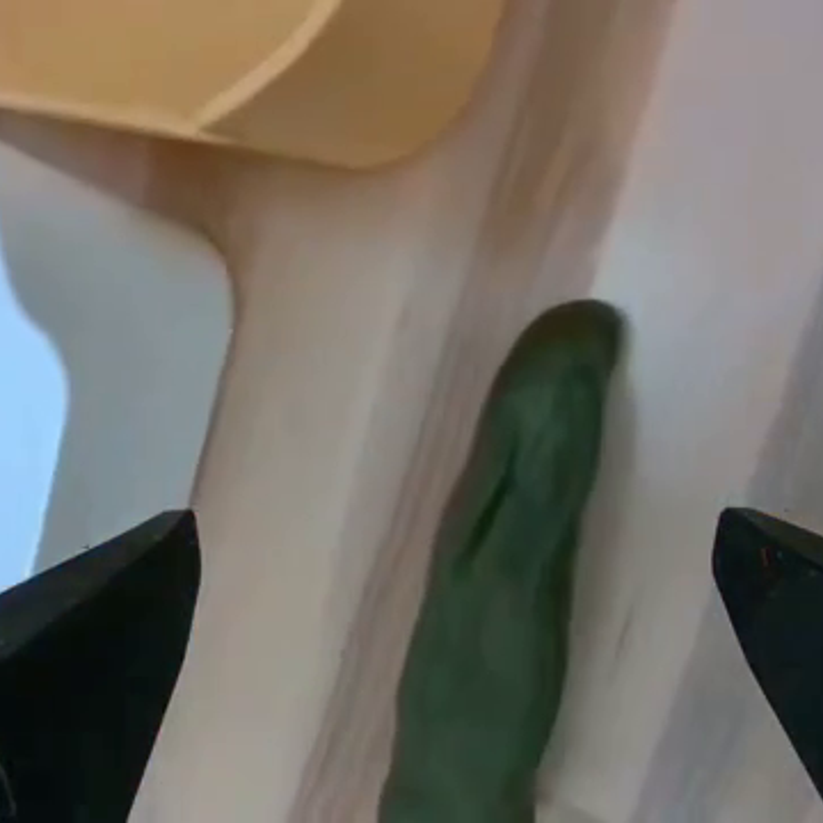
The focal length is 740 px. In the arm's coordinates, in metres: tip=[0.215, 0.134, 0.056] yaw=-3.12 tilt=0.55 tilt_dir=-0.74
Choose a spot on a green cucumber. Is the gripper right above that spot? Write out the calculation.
Green cucumber: at (508, 561)
Going straight down, the gripper lands at: (522, 520)
Offset right in the image ≈ -0.002 m
Offset up in the image ≈ -0.008 m
Image right, in the arm's axes = (cos(yaw), sin(yaw)) = (cos(-3.12), sin(-3.12)) = (-1.000, -0.022)
Image up, in the arm's axes = (-sin(yaw), cos(yaw)) = (0.022, -1.000)
Move = offset right × image right + offset up × image up = -0.002 × (-1.000, -0.022) + (-0.008) × (0.022, -1.000) = (0.002, 0.008) m
Target = tip + move = (0.215, 0.134) + (0.002, 0.008) = (0.217, 0.142) m
Distance to move = √(0.002² + 0.008²) = 0.008 m
Lined up (within 0.02 m)? 0.008 < 0.02, so yes
